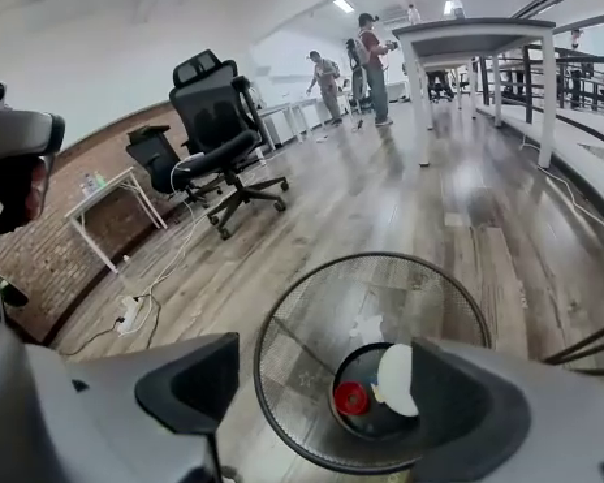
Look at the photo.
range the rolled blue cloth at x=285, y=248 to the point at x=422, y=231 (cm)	Not in frame
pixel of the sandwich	Not found
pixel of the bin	x=290, y=345
